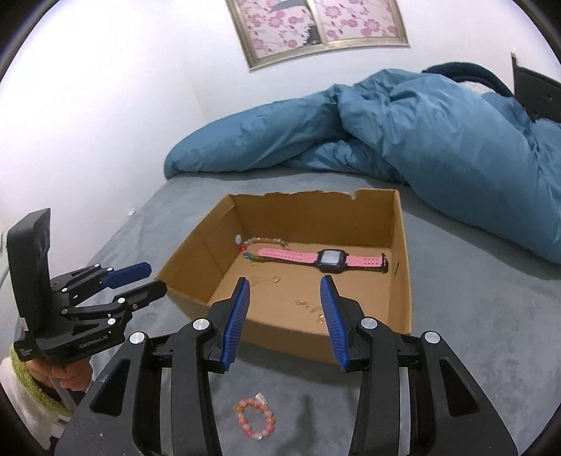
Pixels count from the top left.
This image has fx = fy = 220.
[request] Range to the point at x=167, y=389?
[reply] About 22.1 cm
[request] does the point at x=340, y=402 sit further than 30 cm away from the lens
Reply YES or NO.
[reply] NO
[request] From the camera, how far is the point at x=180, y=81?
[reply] About 153.2 cm
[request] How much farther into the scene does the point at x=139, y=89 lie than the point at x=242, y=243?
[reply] About 70.1 cm
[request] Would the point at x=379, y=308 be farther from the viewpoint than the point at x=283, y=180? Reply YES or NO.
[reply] NO
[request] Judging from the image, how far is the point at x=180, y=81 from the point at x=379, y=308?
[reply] About 230.9 cm
